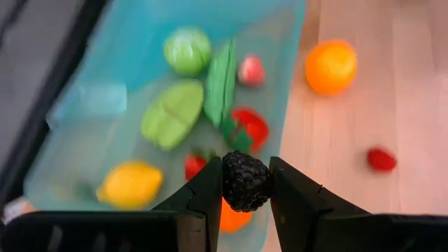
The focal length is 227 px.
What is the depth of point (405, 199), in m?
0.230
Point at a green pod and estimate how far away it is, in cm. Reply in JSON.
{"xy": [220, 82], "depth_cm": 24.1}
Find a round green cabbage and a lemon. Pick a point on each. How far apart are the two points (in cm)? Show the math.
Round green cabbage: pixel (187, 51), depth ≈ 23.8 cm
Lemon: pixel (129, 183), depth ≈ 19.8 cm
Difference in the image plane ≈ 13.7 cm
Depth difference = 23.8 - 19.8 = 4.0 cm
Distance = sqrt(difference in the image plane^2 + depth difference^2) = sqrt(13.7^2 + 4.0^2) = 14.3 cm
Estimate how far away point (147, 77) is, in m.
0.276
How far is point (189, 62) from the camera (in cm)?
24.2
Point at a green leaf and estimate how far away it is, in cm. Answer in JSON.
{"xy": [172, 114], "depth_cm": 21.5}
